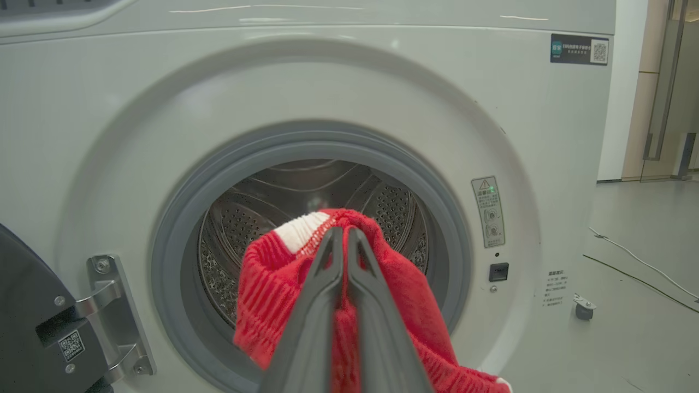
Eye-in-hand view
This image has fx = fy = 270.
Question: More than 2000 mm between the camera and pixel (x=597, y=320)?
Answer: No

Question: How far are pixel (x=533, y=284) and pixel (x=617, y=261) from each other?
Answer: 1380 mm

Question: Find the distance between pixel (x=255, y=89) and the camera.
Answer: 213 mm

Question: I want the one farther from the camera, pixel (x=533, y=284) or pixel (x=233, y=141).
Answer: Pixel (x=533, y=284)

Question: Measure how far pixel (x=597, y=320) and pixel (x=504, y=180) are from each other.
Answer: 947 mm

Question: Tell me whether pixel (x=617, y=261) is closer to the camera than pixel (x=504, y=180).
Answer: No

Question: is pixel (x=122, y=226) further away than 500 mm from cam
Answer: No

